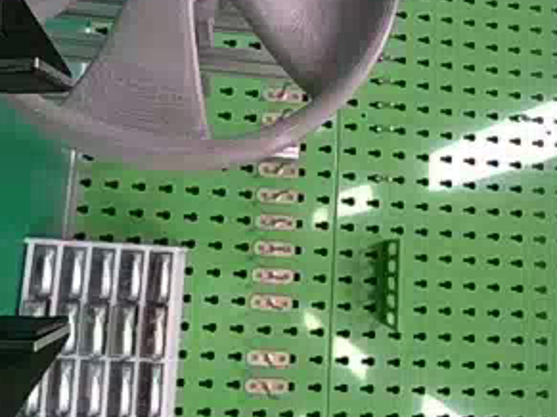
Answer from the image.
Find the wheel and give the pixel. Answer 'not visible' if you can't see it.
[142, 77]
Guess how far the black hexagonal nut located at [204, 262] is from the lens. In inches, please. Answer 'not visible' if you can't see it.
not visible
